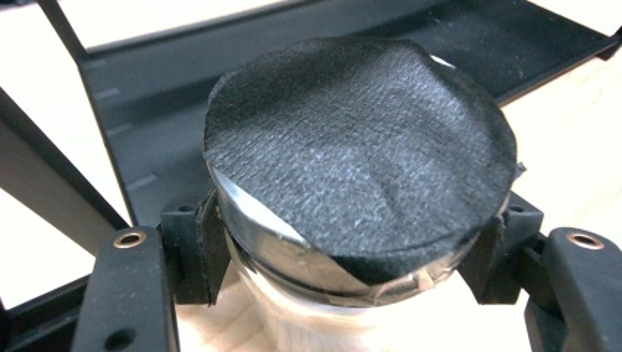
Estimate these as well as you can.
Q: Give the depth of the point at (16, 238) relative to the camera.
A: 16.0 cm
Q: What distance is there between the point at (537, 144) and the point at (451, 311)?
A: 13.9 cm
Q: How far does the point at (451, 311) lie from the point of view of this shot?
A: 14.6 cm
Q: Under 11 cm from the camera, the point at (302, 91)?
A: Yep
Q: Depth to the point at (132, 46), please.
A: 24.3 cm
